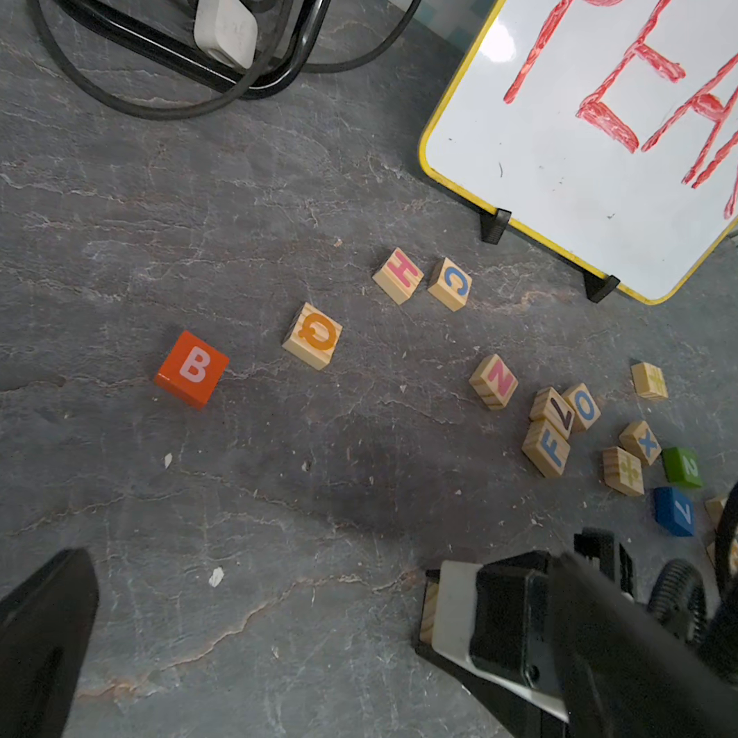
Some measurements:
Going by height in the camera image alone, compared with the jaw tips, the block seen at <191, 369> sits higher.
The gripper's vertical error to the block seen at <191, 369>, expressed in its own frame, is 2.0 inches down.
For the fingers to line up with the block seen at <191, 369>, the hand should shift 2.6 inches to the left.
